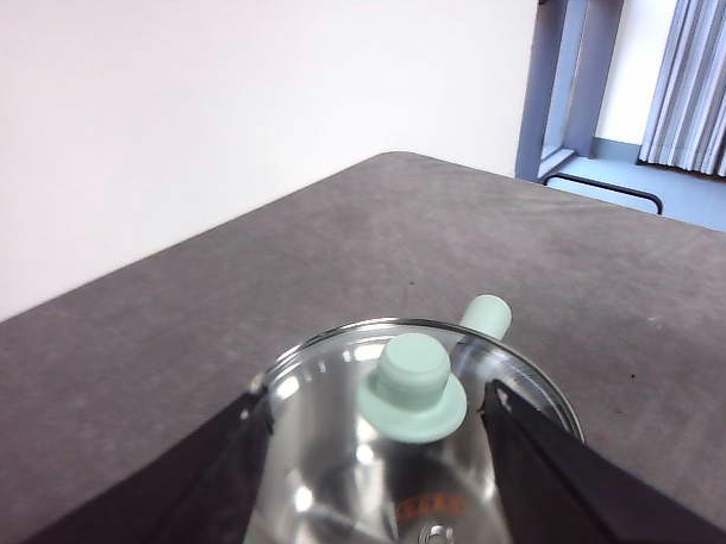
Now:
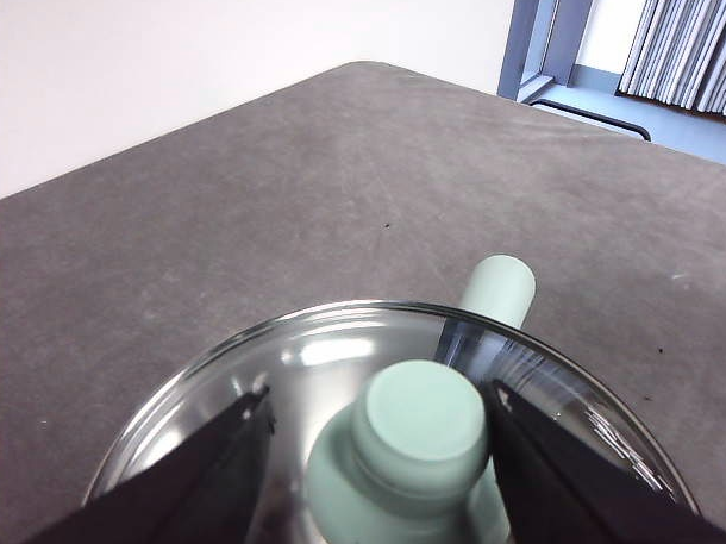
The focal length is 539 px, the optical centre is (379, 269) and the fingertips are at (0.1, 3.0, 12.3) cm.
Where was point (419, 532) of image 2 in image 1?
[417, 417]
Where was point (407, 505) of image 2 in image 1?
[409, 402]
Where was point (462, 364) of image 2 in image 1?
[451, 357]
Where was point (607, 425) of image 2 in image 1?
[533, 385]
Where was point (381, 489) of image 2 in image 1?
[397, 394]
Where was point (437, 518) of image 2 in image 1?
[426, 410]
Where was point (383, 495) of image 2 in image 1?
[396, 398]
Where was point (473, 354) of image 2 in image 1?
[461, 352]
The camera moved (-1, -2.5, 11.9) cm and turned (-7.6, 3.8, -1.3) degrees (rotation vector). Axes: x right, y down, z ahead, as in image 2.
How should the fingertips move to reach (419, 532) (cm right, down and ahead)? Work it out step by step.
Match in image 1: (417, 417)
Lens distortion: small
With the camera's turn undone = (417, 417) rotated by (7.6, -3.8, 1.3) degrees = (378, 343)
Shift in y = 343 - 532 = -189 px
Pixels from centre = 343 - 269 = 74 px
Depth = (focal length * move down - pixels from centre * move ahead) / shift = (539 * (-2.5) - 74 * 11.9) / (-189) = (-1347.5 - 880.6) / (-189) = -2228.1 / (-189) = 11.8 cm
Right of the camera = (x - centre x) * depth / focal length = (419 - 379) * 11.8 / 539 = 0.9 cm
Down from the camera = (y - centre y) * depth / focal length = (532 - 269) * 11.8 / 539 = 5.8 cm
From the fingertips = (right, down, depth) - fingertips = (0.9, 5.8, 11.8) - (0.1, 3.0, 12.3) = (0.8, 2.8, -0.5) cm
If I closed now, would that point be between the fingertips? no
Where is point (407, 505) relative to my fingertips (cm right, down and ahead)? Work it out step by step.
Match in image 1: (409, 402)
Lens distortion: small
With the camera's turn undone = (409, 402) rotated by (7.6, -3.8, 1.3) degrees = (371, 328)
Shift in y = 328 - 505 = -177 px
Pixels from centre = 328 - 269 = 59 px
Depth = (focal length * move down - pixels from centre * move ahead) / shift = (539 * (-2.5) - 59 * 11.9) / (-177) = (-1347.5 - 702.1) / (-177) = -2049.6 / (-177) = 11.6 cm
Right of the camera = (x - centre x) * depth / focal length = (407 - 379) * 11.6 / 539 = 0.6 cm
Down from the camera = (y - centre y) * depth / focal length = (505 - 269) * 11.6 / 539 = 5.1 cm
From the fingertips = (right, down, depth) - fingertips = (0.6, 5.1, 11.6) - (0.1, 3.0, 12.3) = (0.5, 2.1, -0.7) cm
If I closed now, would that point be between the fingertips? maybe
